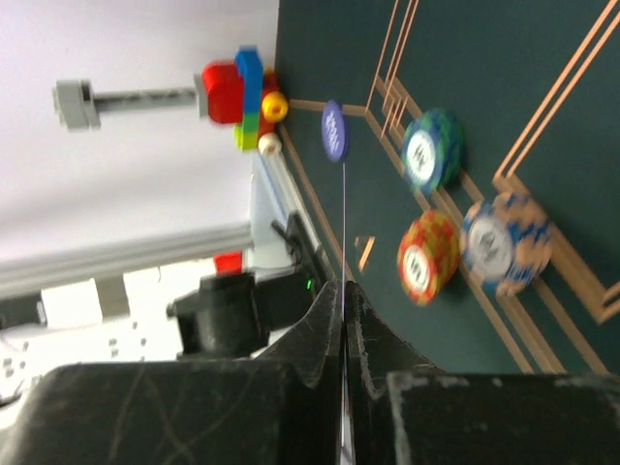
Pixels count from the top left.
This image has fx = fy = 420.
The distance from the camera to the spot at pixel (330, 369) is 7.4 centimeters.
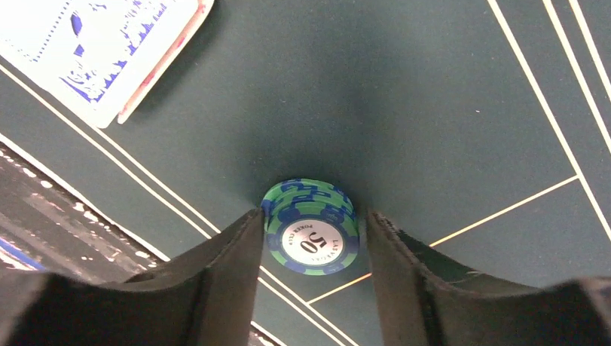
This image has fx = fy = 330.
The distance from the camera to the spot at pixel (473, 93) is 11.8 centimeters.
